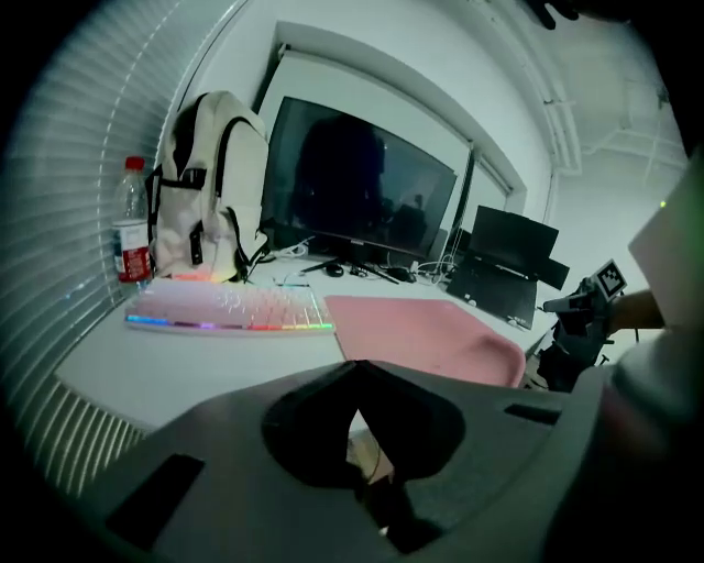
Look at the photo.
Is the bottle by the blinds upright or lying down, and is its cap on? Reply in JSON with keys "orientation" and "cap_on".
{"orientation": "upright", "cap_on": true}
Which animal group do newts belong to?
Amphibians
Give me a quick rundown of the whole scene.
It's a wide fisheye view of a white desk with a lit keyboard, a pink mat, a large dark screen, a pale backpack and a red-capped bottle. There are blinds on the left, and a dark laptop-like device sits at the right end of the desk. On the far right, an arm is next to a dark gripper-like device with a black-and-white square marker.
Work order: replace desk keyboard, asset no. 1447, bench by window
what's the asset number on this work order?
1447
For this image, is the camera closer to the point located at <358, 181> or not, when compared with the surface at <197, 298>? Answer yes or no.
no
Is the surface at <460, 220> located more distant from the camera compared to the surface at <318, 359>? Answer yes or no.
yes
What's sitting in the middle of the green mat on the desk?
The mat is pink, not green, and nothing is sitting in the middle of it.
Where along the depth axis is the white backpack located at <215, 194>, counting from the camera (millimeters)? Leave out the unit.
208
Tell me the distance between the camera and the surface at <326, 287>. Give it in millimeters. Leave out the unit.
406
